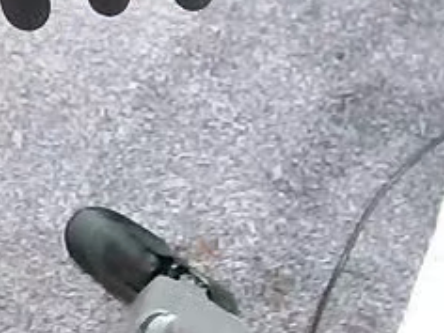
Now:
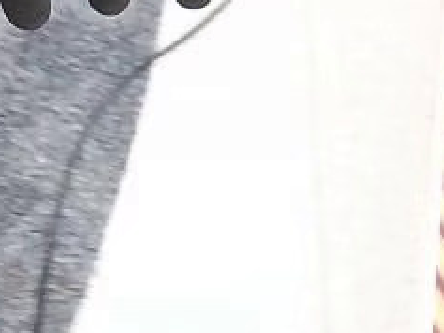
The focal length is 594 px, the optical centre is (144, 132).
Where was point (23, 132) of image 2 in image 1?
[337, 182]
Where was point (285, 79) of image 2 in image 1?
out of view
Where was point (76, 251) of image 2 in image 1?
[384, 296]
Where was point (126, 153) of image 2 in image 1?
[435, 212]
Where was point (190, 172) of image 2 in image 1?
out of view
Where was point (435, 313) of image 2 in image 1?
out of view
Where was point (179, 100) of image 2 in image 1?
out of view
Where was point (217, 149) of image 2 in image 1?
out of view
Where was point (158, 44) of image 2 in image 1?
out of view
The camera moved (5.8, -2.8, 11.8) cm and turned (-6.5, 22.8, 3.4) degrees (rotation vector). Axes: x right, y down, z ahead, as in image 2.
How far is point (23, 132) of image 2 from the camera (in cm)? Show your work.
Match in image 1: (337, 182)
Lens distortion: small
Without the rotation = (337, 182) rotated by (6.5, -22.8, -3.4) degrees = (94, 109)
Parallax in x = 94 − 23 = 71 px
Pixels from centre = 94 − 144 = -50 px
Depth = (focal length × move right − pixels from centre × move ahead) / parallax = (594 × 5.8 − (-50) × 11.8) / 71 = (3445.2 − (-590)) / 71 = 4035.2 / 71 = 56.8 cm
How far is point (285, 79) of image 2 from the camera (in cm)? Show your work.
Match in image 1: out of view, so can't triangulate
Depth by eye ≈ 71.9 cm
